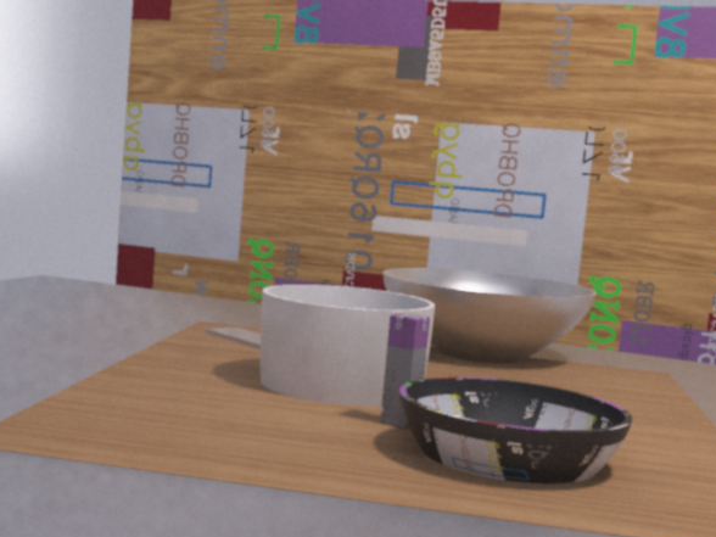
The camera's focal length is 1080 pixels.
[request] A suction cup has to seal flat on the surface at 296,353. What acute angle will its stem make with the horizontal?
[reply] 3°
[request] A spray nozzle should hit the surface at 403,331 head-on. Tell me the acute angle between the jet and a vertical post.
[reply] 90°
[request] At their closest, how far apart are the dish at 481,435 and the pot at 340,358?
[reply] 5 cm
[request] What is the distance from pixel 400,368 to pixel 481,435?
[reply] 11 cm
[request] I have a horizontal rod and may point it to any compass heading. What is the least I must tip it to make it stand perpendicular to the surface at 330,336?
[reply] 2°
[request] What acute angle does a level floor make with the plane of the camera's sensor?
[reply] 84°
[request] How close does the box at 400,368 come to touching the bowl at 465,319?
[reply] 18 cm
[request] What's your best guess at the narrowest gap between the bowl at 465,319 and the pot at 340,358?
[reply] 7 cm
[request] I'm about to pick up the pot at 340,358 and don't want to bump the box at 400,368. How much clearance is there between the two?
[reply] 3 cm
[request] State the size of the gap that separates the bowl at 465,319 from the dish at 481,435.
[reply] 18 cm
